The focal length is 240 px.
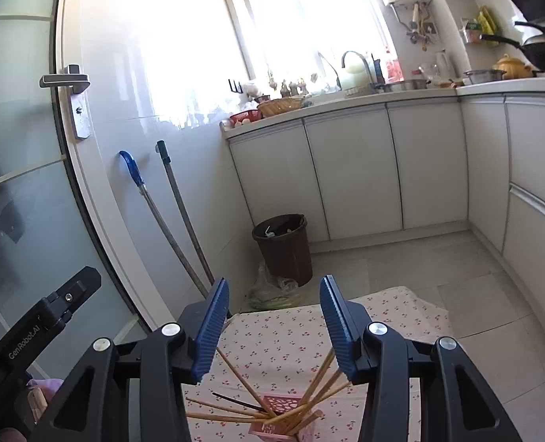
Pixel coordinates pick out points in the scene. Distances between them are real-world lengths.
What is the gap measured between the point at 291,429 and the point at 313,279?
3.009 ft

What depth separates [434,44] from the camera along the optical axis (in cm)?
103.9

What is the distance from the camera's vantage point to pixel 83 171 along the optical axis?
35.9cm

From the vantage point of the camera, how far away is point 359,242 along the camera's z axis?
1252 millimetres

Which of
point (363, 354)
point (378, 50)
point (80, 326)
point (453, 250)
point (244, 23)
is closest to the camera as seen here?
point (363, 354)

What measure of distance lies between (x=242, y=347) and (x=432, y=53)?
192.5 cm

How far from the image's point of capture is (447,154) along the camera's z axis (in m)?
0.923

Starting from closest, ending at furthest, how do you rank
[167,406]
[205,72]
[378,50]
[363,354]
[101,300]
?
[167,406] → [363,354] → [101,300] → [205,72] → [378,50]

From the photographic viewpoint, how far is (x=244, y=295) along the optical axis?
44.16 inches

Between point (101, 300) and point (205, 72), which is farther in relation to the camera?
point (205, 72)

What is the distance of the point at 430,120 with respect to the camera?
89.0cm

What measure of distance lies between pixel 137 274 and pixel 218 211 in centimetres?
60.7

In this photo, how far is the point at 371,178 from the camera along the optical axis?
3.576 feet

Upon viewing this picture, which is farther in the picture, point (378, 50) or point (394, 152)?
point (378, 50)

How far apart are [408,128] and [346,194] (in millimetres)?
454

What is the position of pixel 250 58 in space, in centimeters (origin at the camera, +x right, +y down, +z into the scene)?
(-17.2, -125.9, 158.0)

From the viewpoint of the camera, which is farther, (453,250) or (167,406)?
(453,250)

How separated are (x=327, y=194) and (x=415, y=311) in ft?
2.615

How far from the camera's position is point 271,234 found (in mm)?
1181

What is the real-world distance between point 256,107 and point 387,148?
2.366 ft

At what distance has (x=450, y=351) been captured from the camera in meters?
0.059

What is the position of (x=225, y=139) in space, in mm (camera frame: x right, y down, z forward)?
(-242, -422, 1191)

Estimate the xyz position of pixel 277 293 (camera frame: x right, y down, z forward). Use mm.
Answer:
(22, 324, 1053)
